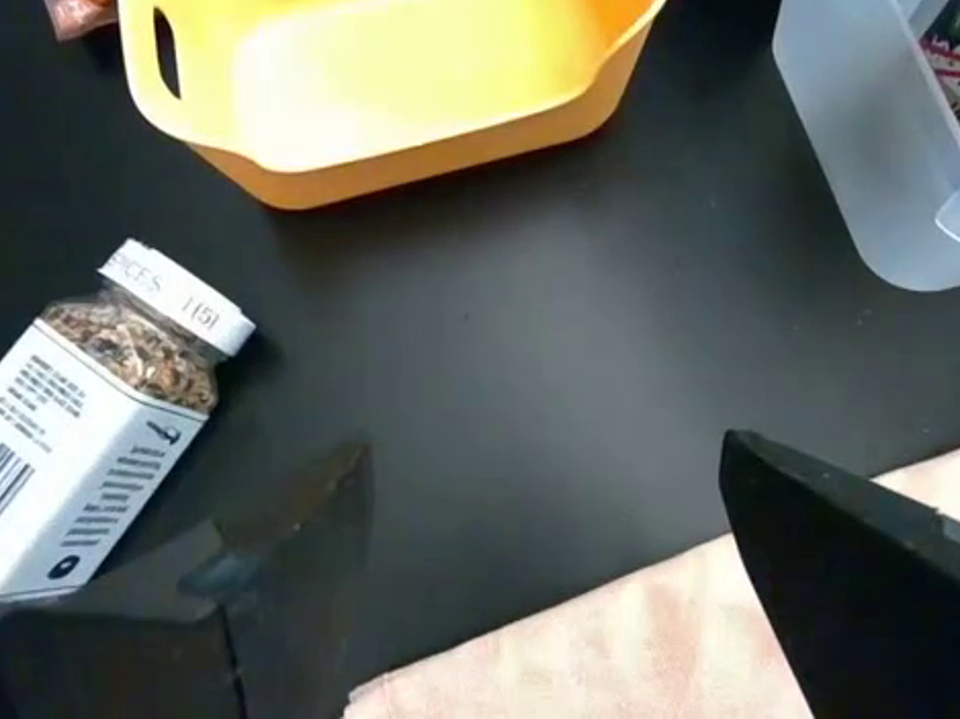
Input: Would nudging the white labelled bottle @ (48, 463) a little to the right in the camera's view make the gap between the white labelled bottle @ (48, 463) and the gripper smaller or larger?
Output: Smaller.
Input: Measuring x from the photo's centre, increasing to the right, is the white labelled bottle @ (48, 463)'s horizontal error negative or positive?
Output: Negative.
